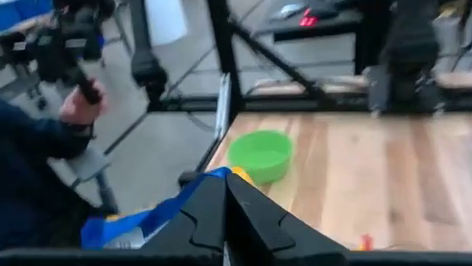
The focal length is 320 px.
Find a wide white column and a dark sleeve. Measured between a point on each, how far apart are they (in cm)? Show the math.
Wide white column: pixel (163, 3), depth ≈ 413.8 cm
Dark sleeve: pixel (44, 135), depth ≈ 86.0 cm
Offset across the image ≈ 171.0 cm
Depth offset = 413.8 − 86.0 = 327.8 cm
Distance = √(offset across the image² + depth offset²) = √(171.0² + 327.8²) = 369.7 cm
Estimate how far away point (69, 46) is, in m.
0.57
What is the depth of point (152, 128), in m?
2.93
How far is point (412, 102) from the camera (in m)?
0.62
